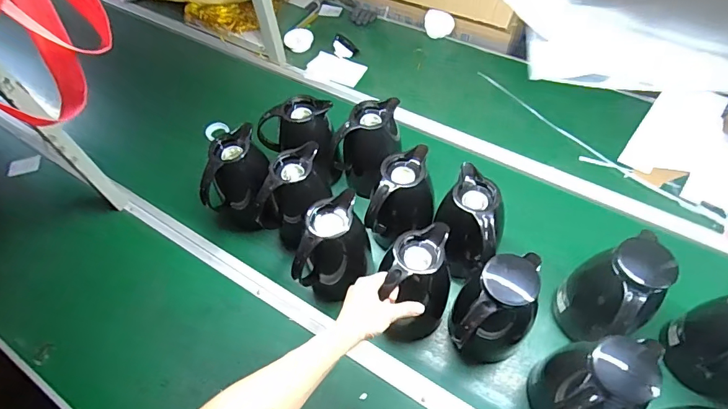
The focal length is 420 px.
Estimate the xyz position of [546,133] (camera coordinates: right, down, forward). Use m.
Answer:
(0.443, -0.172, 1.019)

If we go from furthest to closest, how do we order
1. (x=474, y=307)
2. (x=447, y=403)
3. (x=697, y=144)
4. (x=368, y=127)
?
(x=697, y=144) > (x=368, y=127) > (x=447, y=403) > (x=474, y=307)

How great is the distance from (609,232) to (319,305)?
60.4 centimetres

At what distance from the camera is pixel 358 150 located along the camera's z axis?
2.853 ft

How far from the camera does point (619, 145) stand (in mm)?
981

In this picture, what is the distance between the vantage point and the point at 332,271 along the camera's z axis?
768 mm

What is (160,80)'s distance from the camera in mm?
1010

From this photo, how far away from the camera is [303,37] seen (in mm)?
1292

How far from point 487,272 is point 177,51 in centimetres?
88.1

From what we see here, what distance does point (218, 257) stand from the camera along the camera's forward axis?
89.0 centimetres

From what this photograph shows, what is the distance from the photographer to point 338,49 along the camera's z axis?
1214mm

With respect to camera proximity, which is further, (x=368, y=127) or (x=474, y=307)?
(x=368, y=127)

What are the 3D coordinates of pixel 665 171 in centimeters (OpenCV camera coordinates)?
(66.3, -7.3, 92.6)

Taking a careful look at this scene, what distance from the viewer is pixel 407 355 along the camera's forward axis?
762 millimetres

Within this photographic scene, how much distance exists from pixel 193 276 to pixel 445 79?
826mm

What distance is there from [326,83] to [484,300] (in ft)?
2.591

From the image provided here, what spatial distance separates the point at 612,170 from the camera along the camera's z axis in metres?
0.945

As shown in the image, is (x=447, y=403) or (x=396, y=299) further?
(x=447, y=403)

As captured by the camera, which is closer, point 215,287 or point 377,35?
point 215,287

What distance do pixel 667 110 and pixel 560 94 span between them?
24.3cm

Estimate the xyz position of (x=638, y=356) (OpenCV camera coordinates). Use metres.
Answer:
(0.352, 0.195, 0.539)

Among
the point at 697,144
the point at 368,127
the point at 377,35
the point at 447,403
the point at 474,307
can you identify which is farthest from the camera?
the point at 377,35

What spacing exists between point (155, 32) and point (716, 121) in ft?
4.287
